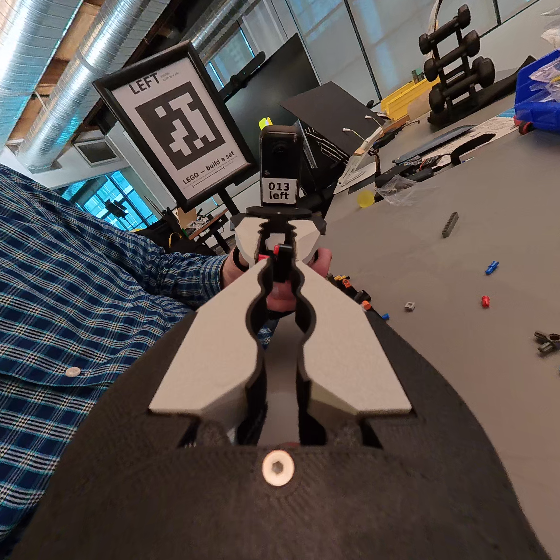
Input: Distance of point column 384, row 7 from camera < 200 centimetres? Write 1 for yes and 0 for no.
Output: 0
Input: How far off is point column 501, row 227 from whoever took this picture, in cm? Tell me briefly.
Output: About 31.2 centimetres from the camera.
Input: How far away does point column 431, row 18 sit from the point where this was shot, in cm? Answer in a sentence.
Output: It's about 179.1 centimetres away.
